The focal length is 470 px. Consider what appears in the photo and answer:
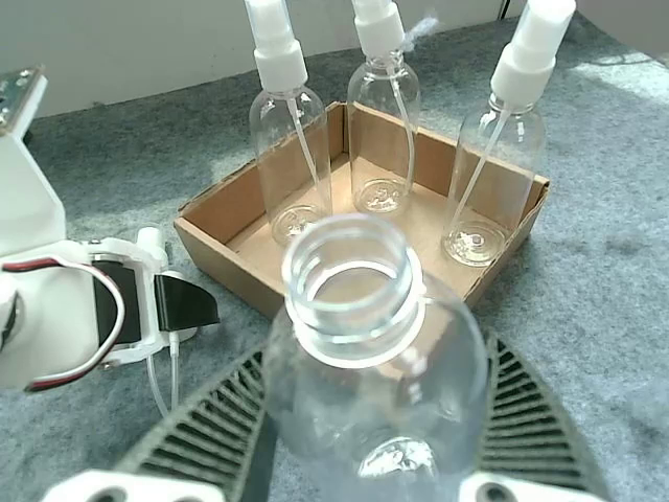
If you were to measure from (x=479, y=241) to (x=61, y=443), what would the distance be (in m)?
0.237

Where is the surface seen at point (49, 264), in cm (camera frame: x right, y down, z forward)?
(-10.3, 0.4, 16.4)

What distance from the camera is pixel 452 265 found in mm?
288

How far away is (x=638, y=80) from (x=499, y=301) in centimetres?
29.8

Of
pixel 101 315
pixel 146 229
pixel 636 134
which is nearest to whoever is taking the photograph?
pixel 101 315

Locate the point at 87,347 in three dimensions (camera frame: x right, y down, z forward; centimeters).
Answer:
(-9.2, 3.4, 16.8)

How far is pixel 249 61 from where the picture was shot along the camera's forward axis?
1.490 ft

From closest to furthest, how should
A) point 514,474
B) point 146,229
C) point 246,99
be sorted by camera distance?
point 514,474 → point 146,229 → point 246,99

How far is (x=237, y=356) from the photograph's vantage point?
0.826 feet

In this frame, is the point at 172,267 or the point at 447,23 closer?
the point at 172,267

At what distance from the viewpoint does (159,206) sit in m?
0.335

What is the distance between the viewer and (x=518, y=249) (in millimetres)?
295

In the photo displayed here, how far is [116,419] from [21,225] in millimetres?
111

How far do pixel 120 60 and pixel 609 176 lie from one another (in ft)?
1.336

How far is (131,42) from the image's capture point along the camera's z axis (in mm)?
405

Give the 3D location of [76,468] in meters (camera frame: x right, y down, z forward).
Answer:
(-0.124, 0.099, 0.216)

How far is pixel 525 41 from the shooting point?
0.187 m

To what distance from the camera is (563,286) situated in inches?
10.85

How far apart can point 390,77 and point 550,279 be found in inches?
5.85

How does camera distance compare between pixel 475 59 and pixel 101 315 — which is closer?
pixel 101 315

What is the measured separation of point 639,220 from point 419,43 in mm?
290

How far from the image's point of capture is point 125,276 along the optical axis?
7.41 inches

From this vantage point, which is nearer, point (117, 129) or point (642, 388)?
point (642, 388)
